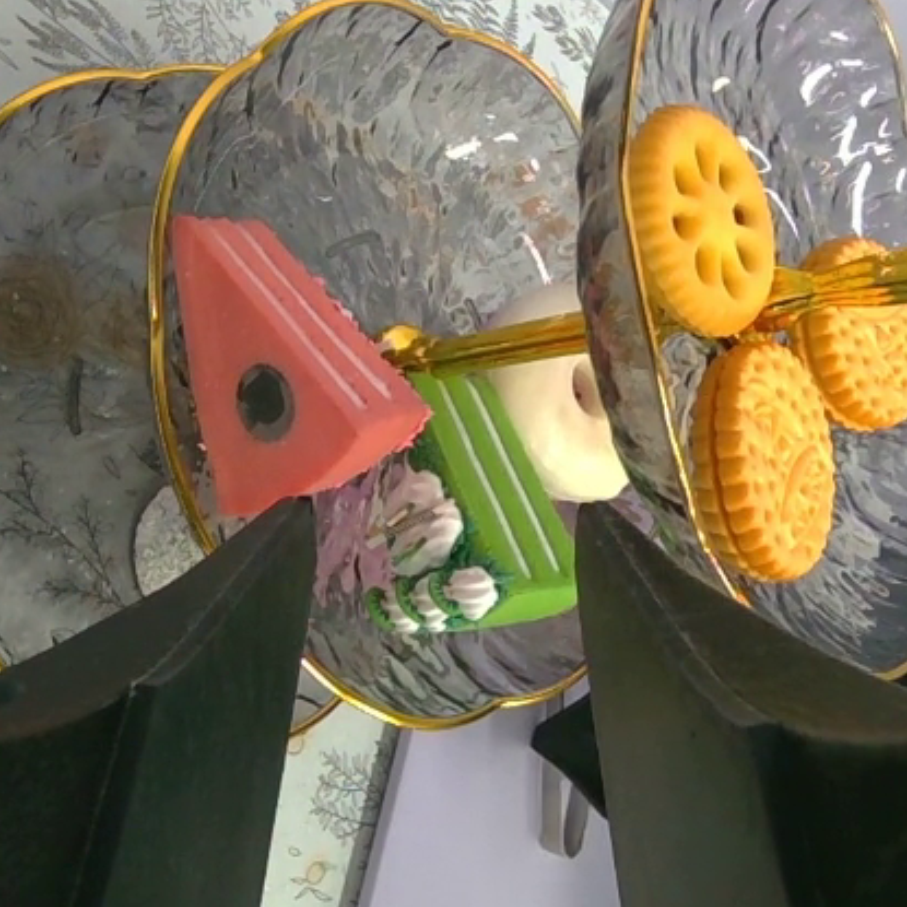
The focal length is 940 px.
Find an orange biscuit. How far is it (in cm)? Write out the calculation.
Location: (698, 193)
Opposite edges: (678, 105), (724, 336)
Apparent span = sqrt((724 - 678)^2 + (336 - 105)^2) = 236 px
Actual span: about 4.4 cm
Depth = focal length * actual span / apparent span = 940 * 4.4 / 236 = 17.5 cm
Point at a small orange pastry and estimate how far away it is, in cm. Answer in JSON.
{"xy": [860, 346], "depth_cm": 21.6}
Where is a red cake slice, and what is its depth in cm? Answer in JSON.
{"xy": [304, 401], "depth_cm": 20.6}
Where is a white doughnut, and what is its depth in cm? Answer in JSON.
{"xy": [549, 390], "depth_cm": 27.9}
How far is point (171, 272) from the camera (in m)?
0.215
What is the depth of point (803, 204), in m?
0.221
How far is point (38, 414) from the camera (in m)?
0.310
